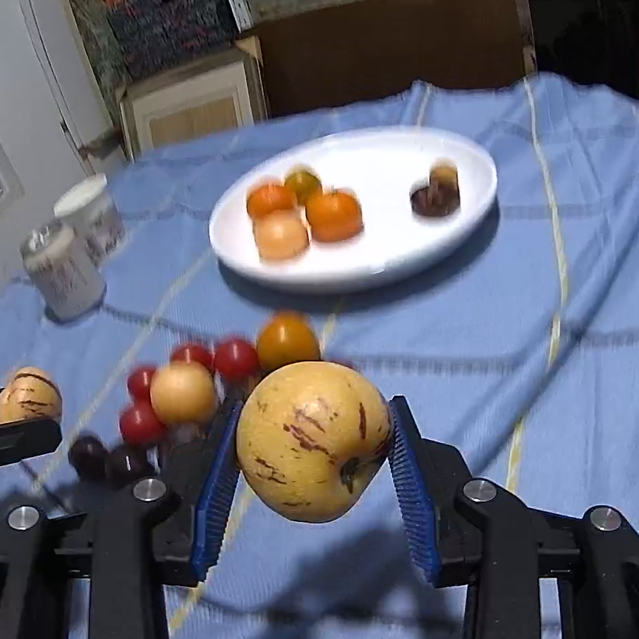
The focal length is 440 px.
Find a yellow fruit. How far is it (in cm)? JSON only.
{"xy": [315, 427], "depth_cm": 9.6}
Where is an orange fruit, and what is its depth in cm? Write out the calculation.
Pixel: (335, 211)
Edge pixels: (308, 223), (360, 208)
Size in pixels = √((360 - 308)² + (223 - 208)²) = 54 px
Real size ≈ 4.4 cm
Distance from the camera = focal length × real size / size in pixels = 440 × 4.4 / 54 = 35.9 cm
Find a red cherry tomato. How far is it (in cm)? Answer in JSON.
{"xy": [139, 427], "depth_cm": 24.4}
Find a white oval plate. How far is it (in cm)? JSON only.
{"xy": [382, 163], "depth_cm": 44.1}
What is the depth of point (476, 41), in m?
1.048
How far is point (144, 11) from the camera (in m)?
1.340
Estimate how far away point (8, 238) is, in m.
1.221
